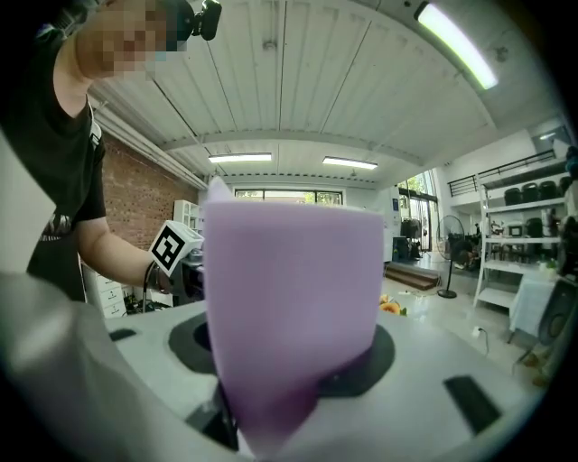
[request] How far into the scene is pixel (393, 127), counting from the camera?
A: 2.5ft
B: 5.2ft
C: 1.2ft
D: 0.6ft
[reply] B: 5.2ft
[request] Checking: how far is pixel (235, 170) from pixel (235, 132)?
A: 13.2ft
B: 5.3ft
C: 8.3ft
D: 20.9ft
[reply] B: 5.3ft
[request] Say how far pixel (266, 174) is from pixel (393, 127).
A: 10.7ft
B: 20.7ft
[reply] A: 10.7ft
[request] Order pixel (383, 291) and pixel (266, 174) by distance to the camera: which is closest?
A: pixel (383, 291)
B: pixel (266, 174)
[reply] A: pixel (383, 291)
[request] Can you tell how far pixel (312, 120) is from the camera?
A: 10.9ft
B: 5.8ft
C: 3.1ft
D: 20.6ft
[reply] B: 5.8ft
[request] Tell me the distance from the viewpoint to pixel (235, 132).
A: 6.6ft
B: 12.4ft
C: 23.5ft
D: 3.5ft
[reply] A: 6.6ft
[request] What is the distance between the camera and pixel (235, 170)?
A: 11.6ft
B: 19.3ft
[reply] A: 11.6ft
